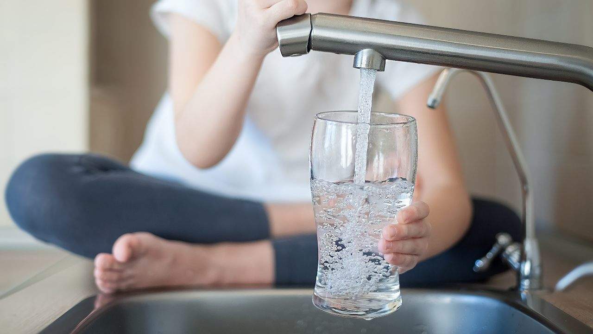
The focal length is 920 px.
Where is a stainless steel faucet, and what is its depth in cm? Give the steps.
Location: (504, 243)
Edge pixels: (469, 70), (533, 289)
Apparent size = sqrt((533 - 469)**2 + (289 - 70)**2) = 228 px
Real size ~ 21.8 cm
Depth = focal length * real size / apparent size = 920 * 21.8 / 228 = 88.0 cm
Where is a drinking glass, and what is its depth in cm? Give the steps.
Location: (359, 209)
Edge pixels: (352, 316), (372, 113)
Apparent size = sqrt((372 - 352)**2 + (316 - 113)**2) = 204 px
Real size ~ 14.9 cm
Depth = focal length * real size / apparent size = 920 * 14.9 / 204 = 67.2 cm
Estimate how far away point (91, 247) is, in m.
0.92
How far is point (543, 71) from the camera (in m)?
0.64
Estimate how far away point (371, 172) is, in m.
0.66
